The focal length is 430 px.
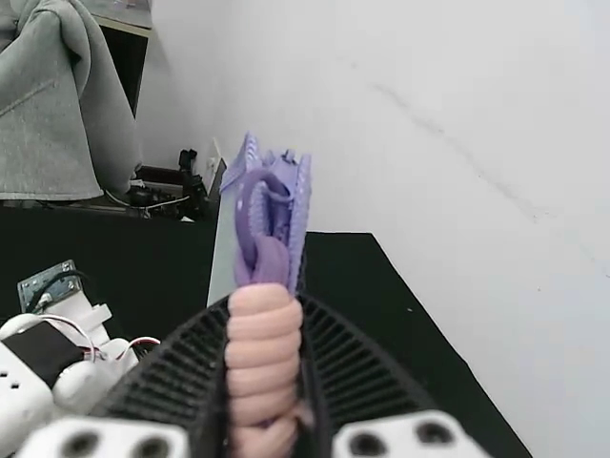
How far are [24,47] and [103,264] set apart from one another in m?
0.317

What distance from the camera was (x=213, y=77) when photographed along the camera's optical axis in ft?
4.547

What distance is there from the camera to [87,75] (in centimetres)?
66.4

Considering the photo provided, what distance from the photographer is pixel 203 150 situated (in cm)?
149.4

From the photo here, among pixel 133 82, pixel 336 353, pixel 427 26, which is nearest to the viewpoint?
pixel 336 353

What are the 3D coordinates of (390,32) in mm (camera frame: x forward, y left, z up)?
(688, -144, 302)

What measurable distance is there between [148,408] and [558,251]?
47.0cm

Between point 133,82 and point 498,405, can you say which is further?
point 133,82

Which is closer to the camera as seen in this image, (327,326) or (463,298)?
(327,326)

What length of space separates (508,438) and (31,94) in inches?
29.91

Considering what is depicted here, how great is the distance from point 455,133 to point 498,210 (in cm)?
12.1

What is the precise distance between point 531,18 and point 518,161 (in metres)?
0.155

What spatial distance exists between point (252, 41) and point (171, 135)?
0.752 m

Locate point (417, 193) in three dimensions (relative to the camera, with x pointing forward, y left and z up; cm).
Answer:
(63.5, -17.4, 4.5)

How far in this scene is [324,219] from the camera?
85.7cm

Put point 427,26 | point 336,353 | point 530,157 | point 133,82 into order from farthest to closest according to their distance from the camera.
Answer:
point 133,82 → point 427,26 → point 530,157 → point 336,353

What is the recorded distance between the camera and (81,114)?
69.7cm

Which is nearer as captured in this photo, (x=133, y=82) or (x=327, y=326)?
(x=327, y=326)

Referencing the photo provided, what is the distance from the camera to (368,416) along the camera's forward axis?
0.277 ft

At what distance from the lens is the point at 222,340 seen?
0.105 m

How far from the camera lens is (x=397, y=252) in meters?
0.680

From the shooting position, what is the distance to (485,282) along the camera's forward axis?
1.754 feet

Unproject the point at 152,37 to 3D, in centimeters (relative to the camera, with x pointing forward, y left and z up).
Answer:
(157.7, 53.5, 67.5)
